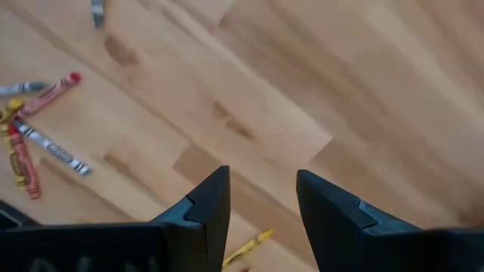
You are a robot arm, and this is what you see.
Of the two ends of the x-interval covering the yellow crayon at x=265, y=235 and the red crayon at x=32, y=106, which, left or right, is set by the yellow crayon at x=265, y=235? right
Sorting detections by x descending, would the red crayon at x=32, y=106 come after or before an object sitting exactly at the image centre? after
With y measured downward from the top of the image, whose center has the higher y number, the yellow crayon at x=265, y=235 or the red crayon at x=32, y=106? the yellow crayon
